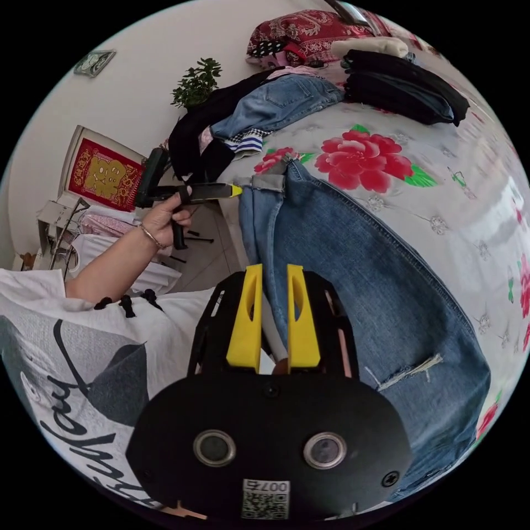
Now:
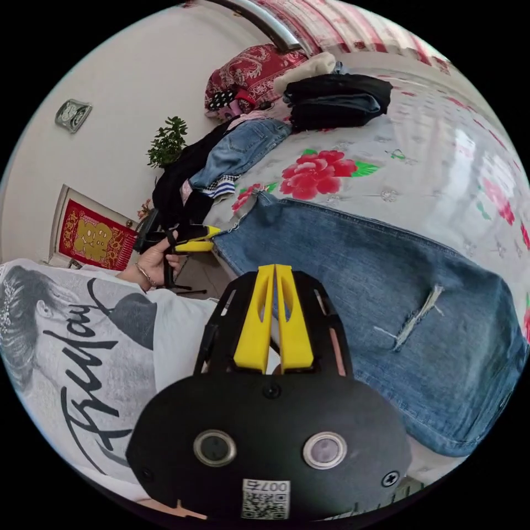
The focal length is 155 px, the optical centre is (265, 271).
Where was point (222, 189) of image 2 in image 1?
[247, 144]
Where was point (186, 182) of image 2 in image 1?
[208, 129]
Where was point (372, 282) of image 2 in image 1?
[383, 321]
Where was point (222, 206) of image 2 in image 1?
[243, 163]
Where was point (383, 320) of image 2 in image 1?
[377, 363]
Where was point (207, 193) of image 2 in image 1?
[229, 145]
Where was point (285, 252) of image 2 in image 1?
[302, 248]
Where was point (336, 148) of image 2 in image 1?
[393, 137]
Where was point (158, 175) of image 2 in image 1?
[181, 115]
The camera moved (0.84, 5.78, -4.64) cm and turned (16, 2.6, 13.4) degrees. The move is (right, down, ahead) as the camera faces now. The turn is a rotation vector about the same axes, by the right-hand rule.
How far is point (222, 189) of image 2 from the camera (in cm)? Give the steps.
Match in image 1: (247, 144)
Lens distortion: too large to triangulate
Depth ≈ 50.0 cm
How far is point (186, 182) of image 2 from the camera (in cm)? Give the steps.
Match in image 1: (208, 129)
Lens distortion: too large to triangulate
Depth ≈ 52.3 cm
